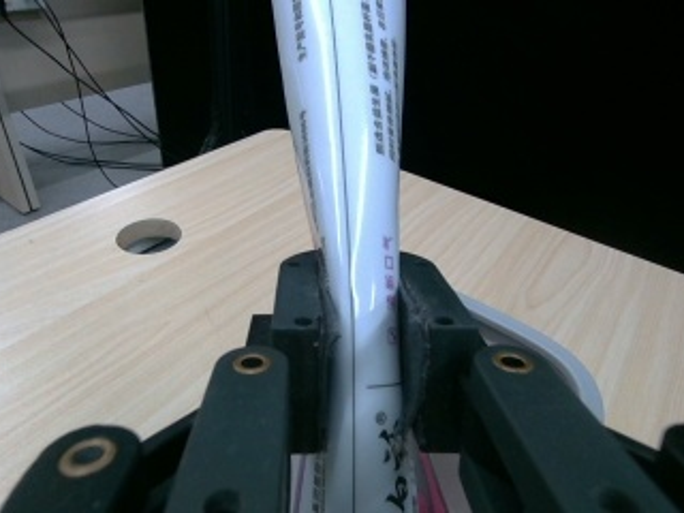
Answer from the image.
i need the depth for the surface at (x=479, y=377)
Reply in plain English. The distance between the lens and the surface at (x=479, y=377) is 7 cm.
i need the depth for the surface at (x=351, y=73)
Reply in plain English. The distance between the lens and the surface at (x=351, y=73) is 9 cm.
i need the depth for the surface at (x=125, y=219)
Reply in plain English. The distance between the lens and the surface at (x=125, y=219) is 37 cm.
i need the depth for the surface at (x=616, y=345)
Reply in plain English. The distance between the lens and the surface at (x=616, y=345) is 31 cm.
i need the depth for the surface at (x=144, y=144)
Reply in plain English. The distance between the lens and the surface at (x=144, y=144) is 178 cm.
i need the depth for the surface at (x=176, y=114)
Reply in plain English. The distance between the lens and the surface at (x=176, y=114) is 133 cm.
